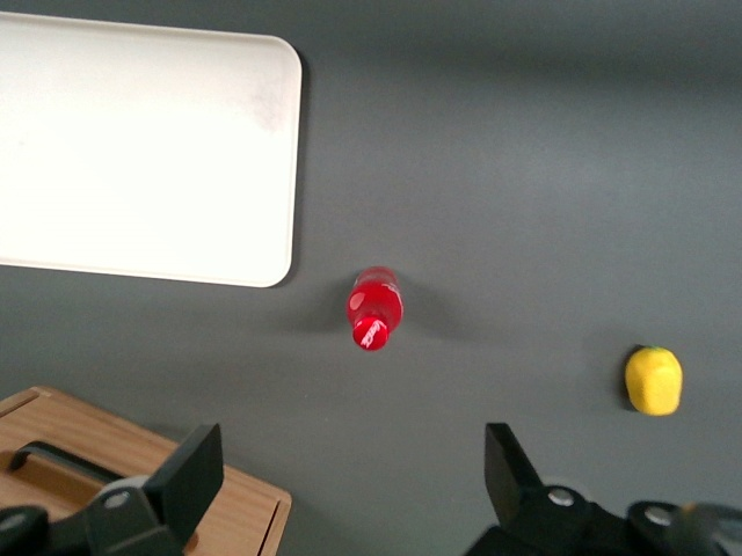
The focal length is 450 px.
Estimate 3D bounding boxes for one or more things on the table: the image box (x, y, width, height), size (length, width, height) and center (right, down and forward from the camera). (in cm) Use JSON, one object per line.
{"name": "red bottle", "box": [347, 266, 56, 85], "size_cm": [4.5, 4.2, 18.2], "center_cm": [0.5, 1.5, 42.2]}
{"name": "yellow toy lemon", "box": [625, 346, 58, 70], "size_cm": [7.4, 5.0, 4.3], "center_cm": [31.9, 11.4, 50.3]}

